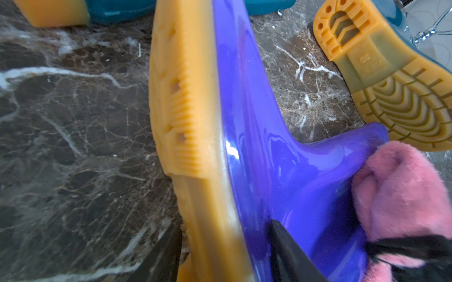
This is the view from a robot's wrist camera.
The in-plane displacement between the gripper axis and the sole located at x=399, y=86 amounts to 220 millimeters right and 56 millimeters up.
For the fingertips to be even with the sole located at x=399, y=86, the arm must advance 142 millimeters.
